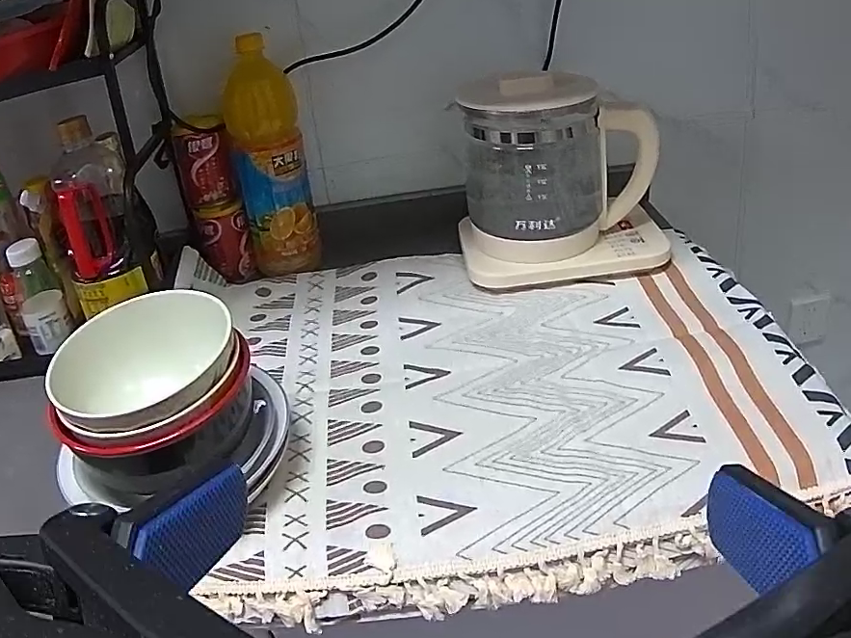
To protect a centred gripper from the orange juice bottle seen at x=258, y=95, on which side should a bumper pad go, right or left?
left
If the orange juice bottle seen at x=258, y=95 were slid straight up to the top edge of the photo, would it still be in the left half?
yes
